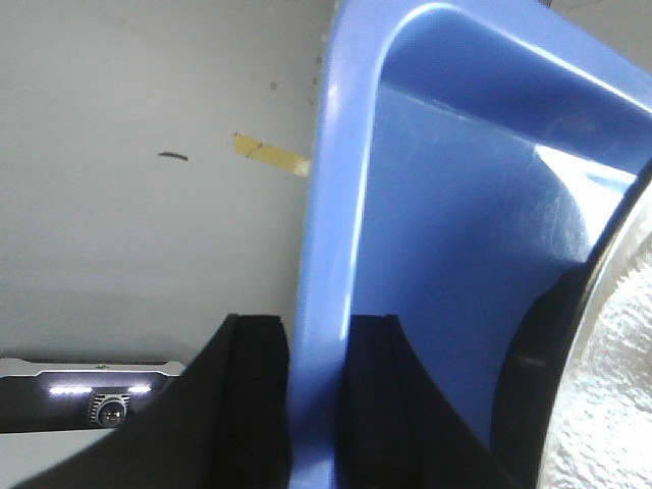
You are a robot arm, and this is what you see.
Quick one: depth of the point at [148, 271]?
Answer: roughly 109.7 centimeters
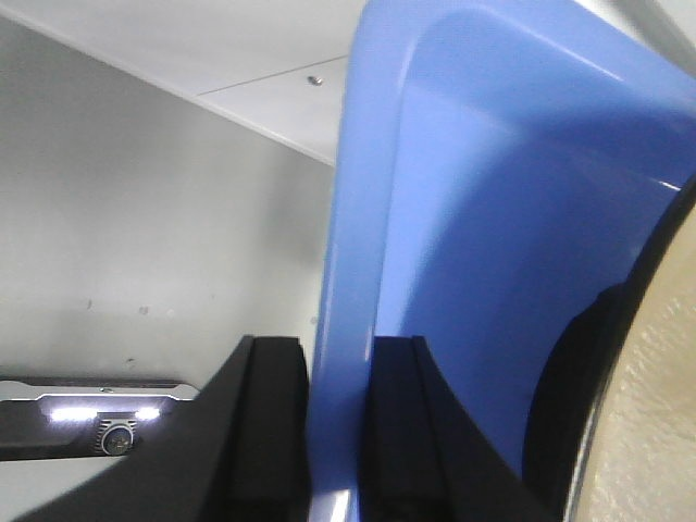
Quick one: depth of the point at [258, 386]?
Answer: roughly 8.9 centimeters
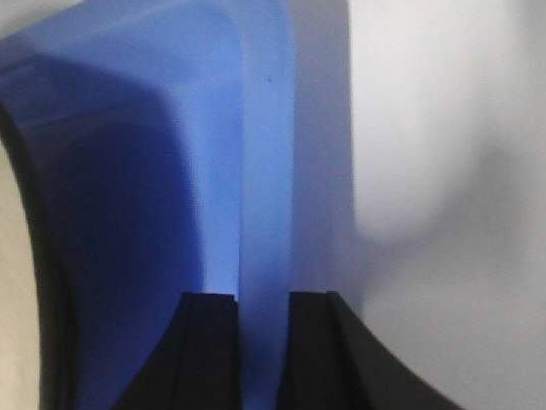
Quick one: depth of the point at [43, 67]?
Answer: roughly 16.5 centimeters
